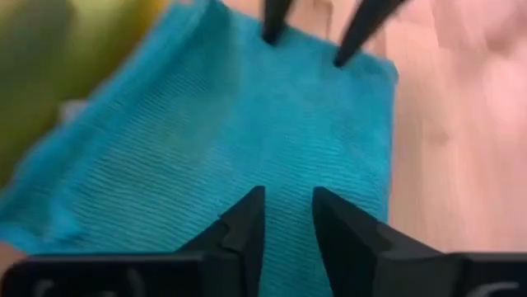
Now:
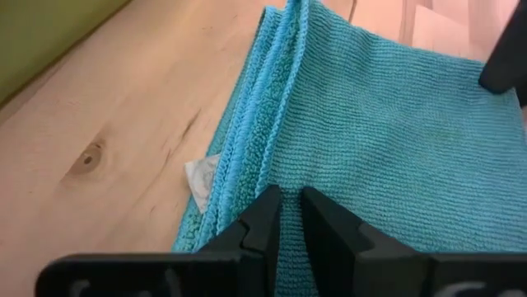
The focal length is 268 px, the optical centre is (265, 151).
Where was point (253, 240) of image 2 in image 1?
on the gripper
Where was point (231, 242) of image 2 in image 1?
on the gripper
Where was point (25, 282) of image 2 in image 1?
out of view
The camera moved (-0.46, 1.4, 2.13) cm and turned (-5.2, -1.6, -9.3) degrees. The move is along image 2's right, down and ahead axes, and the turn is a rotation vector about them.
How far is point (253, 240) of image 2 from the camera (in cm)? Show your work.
Same point in image 1: it moves with the camera, so can't triangulate
Depth ≈ 6.3 cm
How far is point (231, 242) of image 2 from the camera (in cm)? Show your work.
Same point in image 1: it moves with the camera, so can't triangulate
Depth ≈ 6.2 cm
